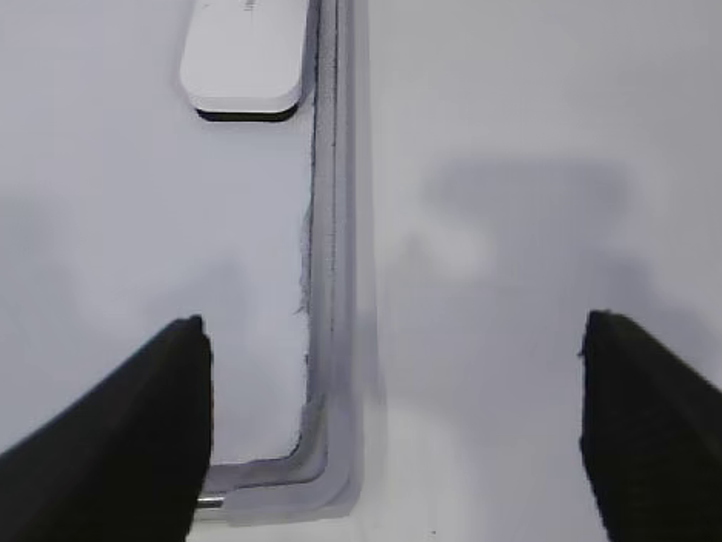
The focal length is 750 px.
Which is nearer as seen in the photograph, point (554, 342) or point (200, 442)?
point (200, 442)

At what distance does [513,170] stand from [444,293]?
8.4 cm

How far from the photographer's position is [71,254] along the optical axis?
36.0 centimetres

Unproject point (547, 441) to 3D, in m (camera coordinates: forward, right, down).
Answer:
(0.316, 0.077, 0.070)

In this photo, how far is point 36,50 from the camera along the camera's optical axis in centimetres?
43.5

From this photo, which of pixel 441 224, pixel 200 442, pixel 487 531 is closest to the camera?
pixel 200 442

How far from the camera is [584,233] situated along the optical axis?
369mm

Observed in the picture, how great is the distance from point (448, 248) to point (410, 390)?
75 mm

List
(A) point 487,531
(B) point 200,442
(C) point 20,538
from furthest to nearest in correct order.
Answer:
1. (A) point 487,531
2. (B) point 200,442
3. (C) point 20,538

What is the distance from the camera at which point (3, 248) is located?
0.362 m

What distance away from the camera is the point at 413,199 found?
1.256ft

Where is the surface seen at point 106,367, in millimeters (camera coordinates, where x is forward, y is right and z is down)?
(330, -106, 40)

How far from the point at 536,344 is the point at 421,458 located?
2.88 inches

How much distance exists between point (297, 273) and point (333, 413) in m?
0.072

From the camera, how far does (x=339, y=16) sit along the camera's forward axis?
0.442 metres

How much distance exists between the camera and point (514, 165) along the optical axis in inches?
15.48

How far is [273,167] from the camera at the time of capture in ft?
1.260

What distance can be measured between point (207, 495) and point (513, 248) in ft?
0.577

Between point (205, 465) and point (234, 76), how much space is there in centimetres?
29.0

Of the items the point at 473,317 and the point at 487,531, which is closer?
the point at 487,531

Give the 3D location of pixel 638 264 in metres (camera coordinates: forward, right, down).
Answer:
(0.358, 0.133, -0.003)

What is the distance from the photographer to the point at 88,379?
327mm

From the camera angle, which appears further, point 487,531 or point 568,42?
point 568,42
